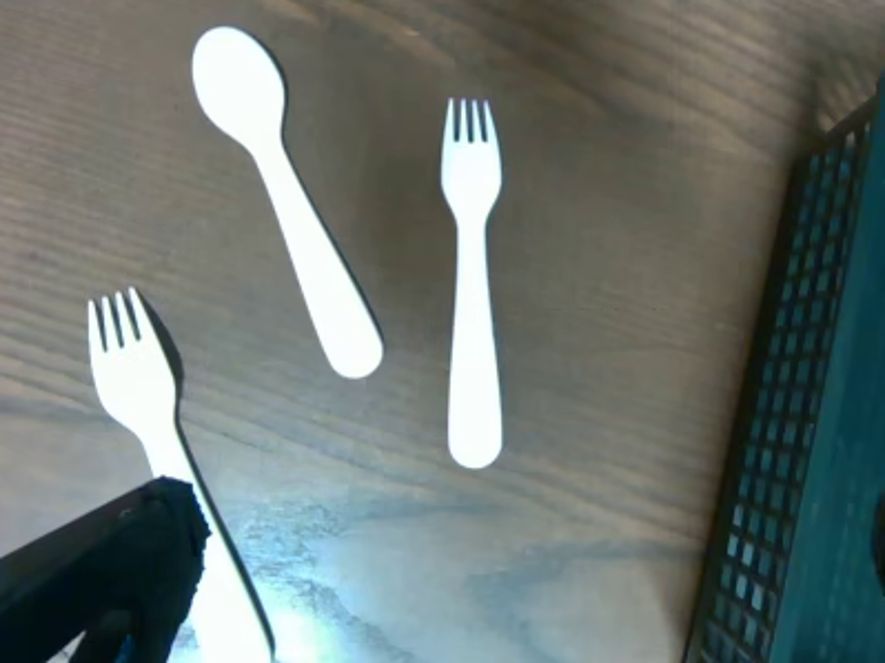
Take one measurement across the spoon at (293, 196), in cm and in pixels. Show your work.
Real size ≈ 16.0 cm
Endpoints: (210, 30), (378, 365)
Apparent size = √((378 - 210)² + (365 - 30)²) = 375 px
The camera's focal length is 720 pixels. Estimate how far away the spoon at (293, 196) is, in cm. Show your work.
Depth = focal length · real size / apparent size = 720 · 16.0 / 375 = 30.7 cm
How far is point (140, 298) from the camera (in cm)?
28.6
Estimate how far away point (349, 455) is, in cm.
29.3
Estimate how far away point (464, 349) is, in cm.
30.8
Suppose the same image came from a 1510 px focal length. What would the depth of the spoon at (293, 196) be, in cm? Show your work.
Depth = focal length · real size / apparent size = 1510 · 16.0 / 375 = 64.4 cm
